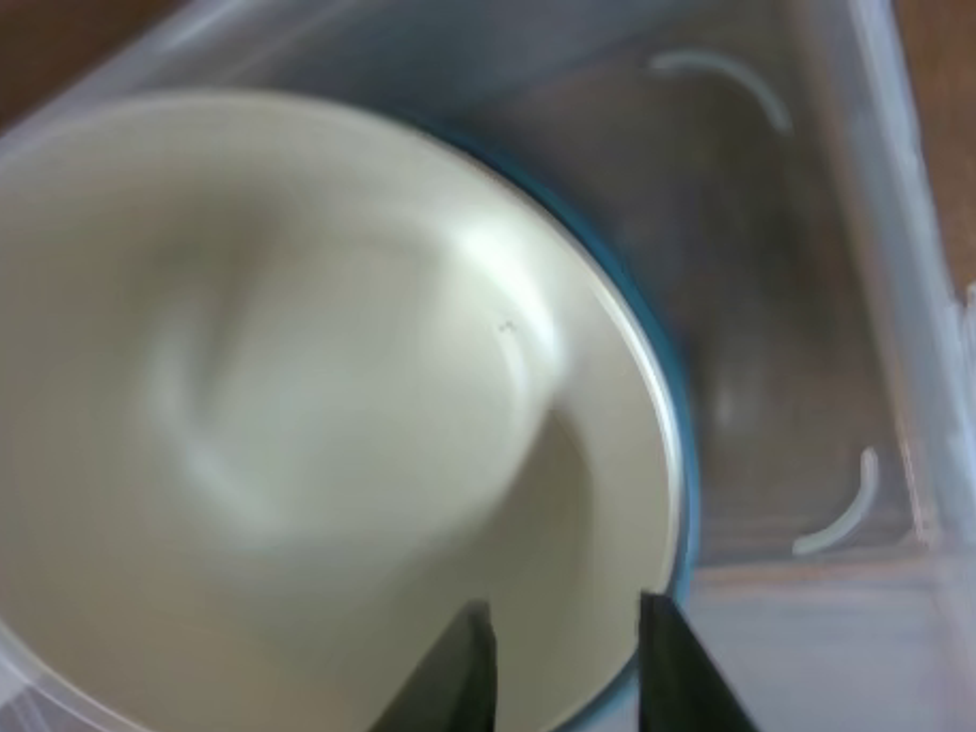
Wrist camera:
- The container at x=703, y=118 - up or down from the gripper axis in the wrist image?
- Up.
